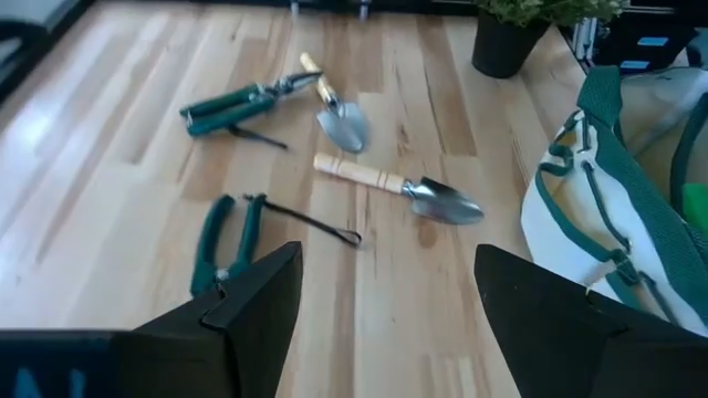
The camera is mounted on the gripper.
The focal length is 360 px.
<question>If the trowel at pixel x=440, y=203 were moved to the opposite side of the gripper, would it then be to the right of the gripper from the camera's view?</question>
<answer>no</answer>
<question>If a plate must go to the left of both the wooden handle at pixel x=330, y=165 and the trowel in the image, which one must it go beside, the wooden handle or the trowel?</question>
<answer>the wooden handle</answer>
